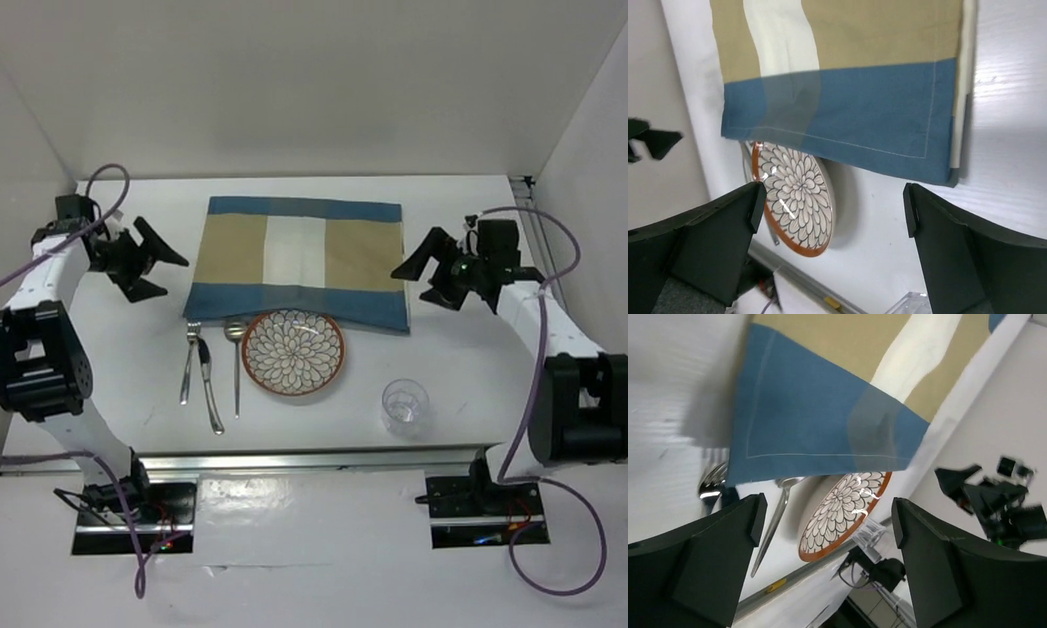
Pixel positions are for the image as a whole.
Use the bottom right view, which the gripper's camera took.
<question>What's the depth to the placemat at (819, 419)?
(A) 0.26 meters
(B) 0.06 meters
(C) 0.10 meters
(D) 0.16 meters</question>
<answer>A</answer>
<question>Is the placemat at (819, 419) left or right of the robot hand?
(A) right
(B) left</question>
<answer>B</answer>
